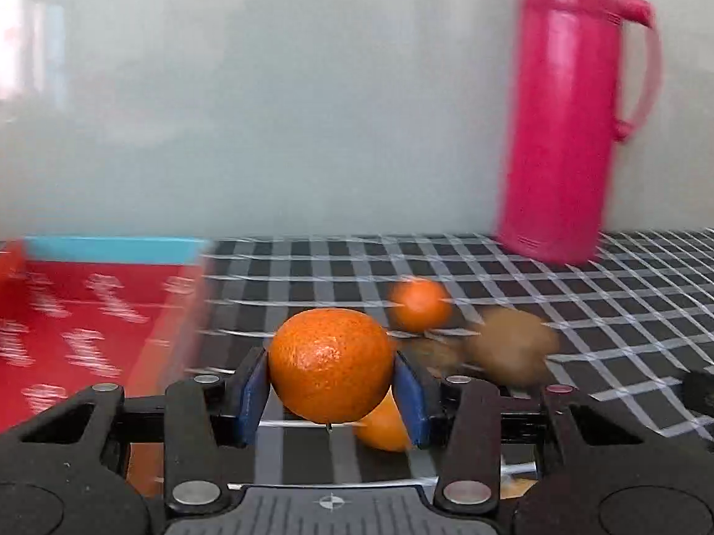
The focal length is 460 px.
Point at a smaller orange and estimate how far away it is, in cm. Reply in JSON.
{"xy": [423, 306], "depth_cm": 32.9}
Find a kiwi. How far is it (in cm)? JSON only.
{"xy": [512, 345], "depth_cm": 26.7}
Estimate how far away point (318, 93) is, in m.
0.511
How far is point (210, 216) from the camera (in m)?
0.549
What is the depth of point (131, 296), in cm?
35.7
